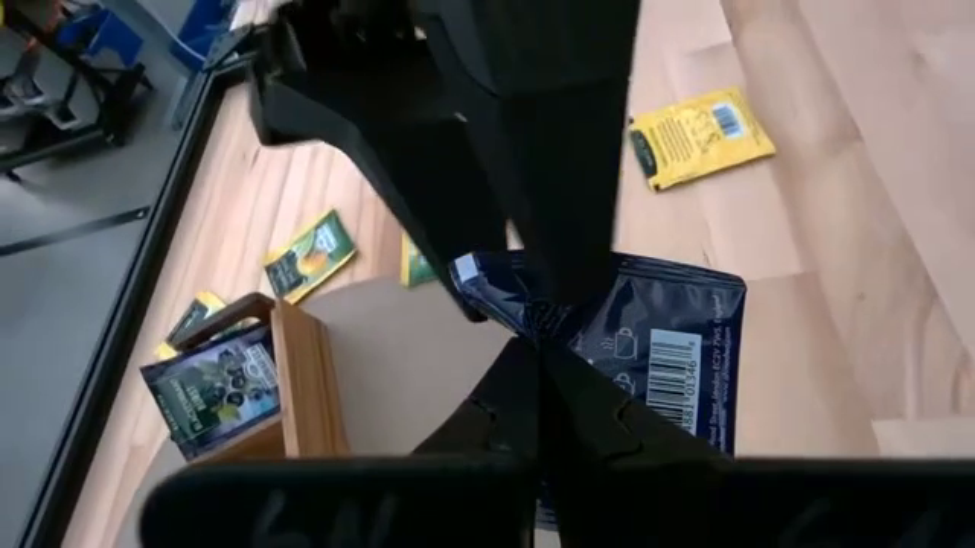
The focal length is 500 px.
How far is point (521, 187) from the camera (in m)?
0.080
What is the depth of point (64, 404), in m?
1.761
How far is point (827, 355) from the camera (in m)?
0.243
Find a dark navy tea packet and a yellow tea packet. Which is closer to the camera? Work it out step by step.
Dark navy tea packet: pixel (655, 358), depth ≈ 11.2 cm
Yellow tea packet: pixel (701, 137), depth ≈ 32.2 cm
Comparison: 11.2 < 32.2
Answer: dark navy tea packet
